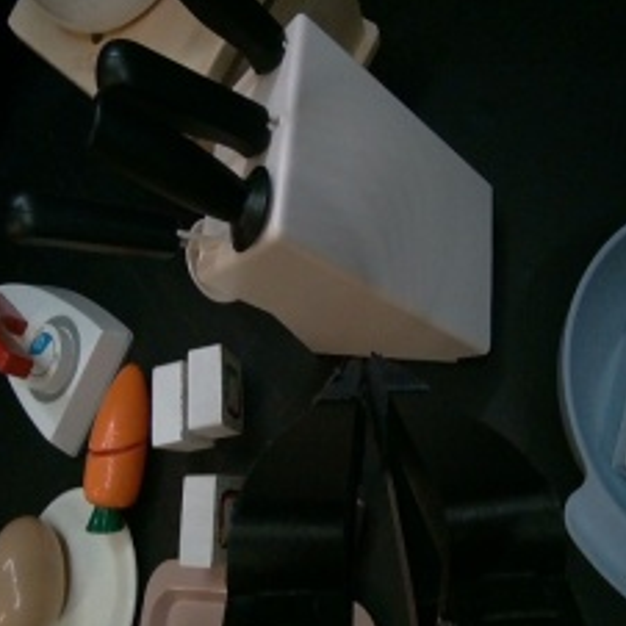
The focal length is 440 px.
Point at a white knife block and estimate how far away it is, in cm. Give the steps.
Position in the image: (378, 236)
Edge pixels: (258, 158), (481, 353)
Apparent size = √((481 − 258)² + (353 − 158)²) = 296 px
True size ≈ 14.2 cm
Depth = focal length × true size ÷ apparent size = 440 × 14.2 ÷ 296 = 21.1 cm
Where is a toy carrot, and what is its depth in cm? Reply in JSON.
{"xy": [117, 447], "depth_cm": 29.7}
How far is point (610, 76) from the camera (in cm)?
28.0
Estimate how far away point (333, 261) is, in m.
0.175
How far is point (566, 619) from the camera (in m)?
0.068
